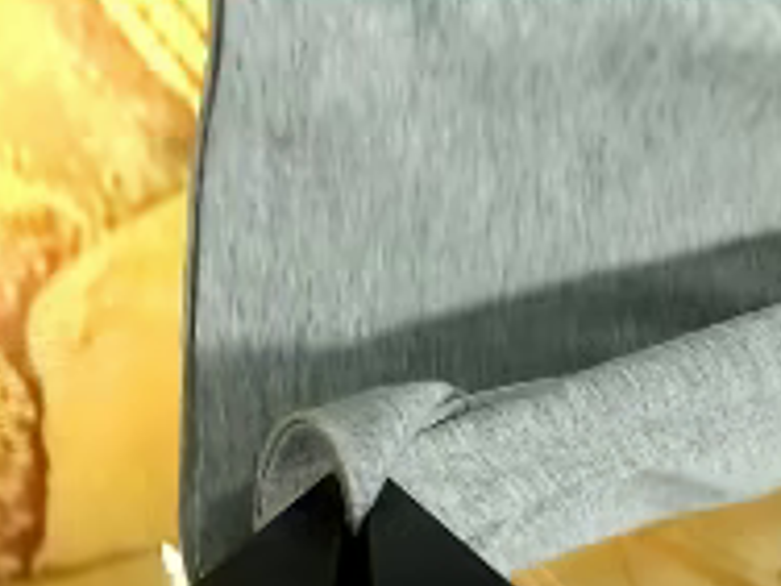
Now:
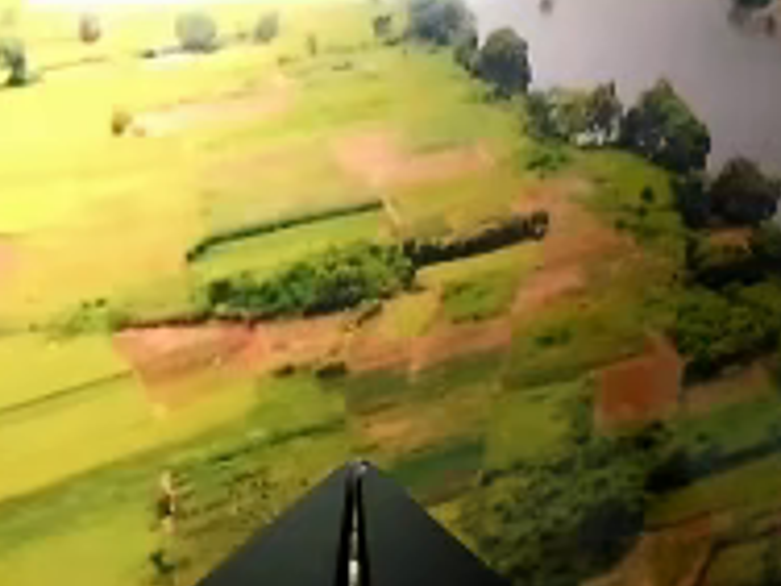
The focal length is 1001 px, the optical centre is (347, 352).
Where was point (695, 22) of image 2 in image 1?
out of view
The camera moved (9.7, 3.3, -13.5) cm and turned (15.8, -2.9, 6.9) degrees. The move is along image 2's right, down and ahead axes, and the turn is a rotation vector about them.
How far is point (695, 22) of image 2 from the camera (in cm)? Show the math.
In image 1: out of view, so can't triangulate
Depth: about 38.1 cm
